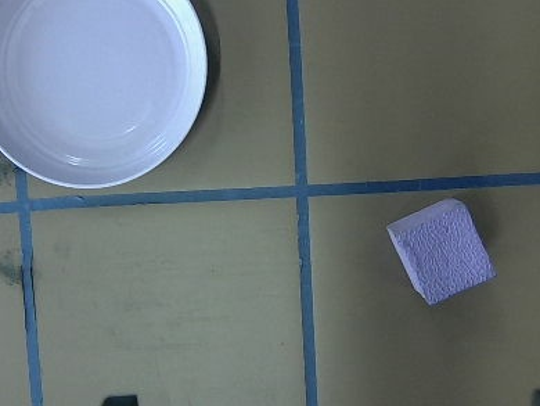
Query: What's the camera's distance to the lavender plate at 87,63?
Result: 53.8 cm
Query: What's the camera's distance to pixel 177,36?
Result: 52.6 cm
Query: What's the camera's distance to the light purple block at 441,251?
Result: 47.1 cm
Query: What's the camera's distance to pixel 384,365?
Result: 54.6 cm
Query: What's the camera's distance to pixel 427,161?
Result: 52.7 cm
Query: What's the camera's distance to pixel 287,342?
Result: 55.1 cm
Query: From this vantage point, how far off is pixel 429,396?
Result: 54.6 cm
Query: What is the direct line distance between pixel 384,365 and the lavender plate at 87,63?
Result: 35.7 cm
